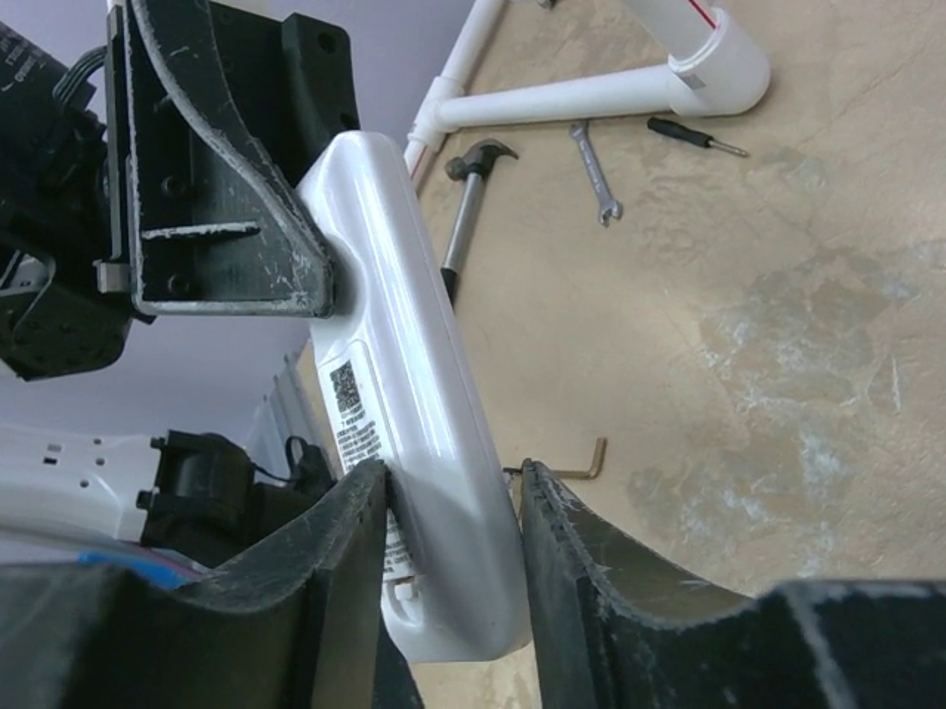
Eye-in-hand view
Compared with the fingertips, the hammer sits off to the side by 0.2 in right.
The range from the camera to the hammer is 20.9 in.
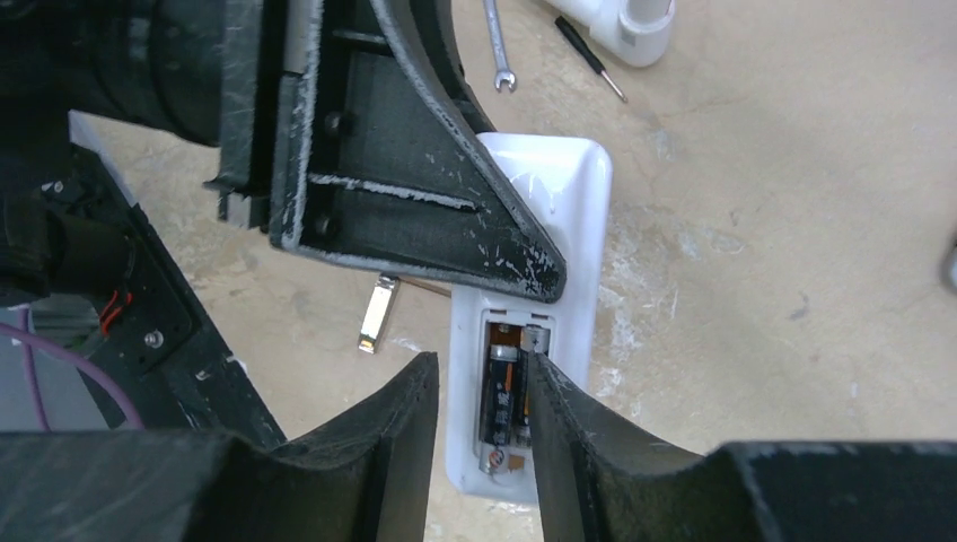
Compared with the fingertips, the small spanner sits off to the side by 0.6 in right.
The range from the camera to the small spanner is 14.1 in.
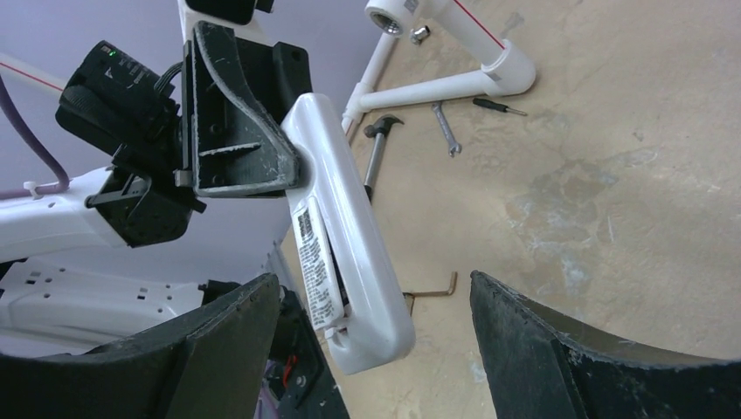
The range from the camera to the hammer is 22.3 in.
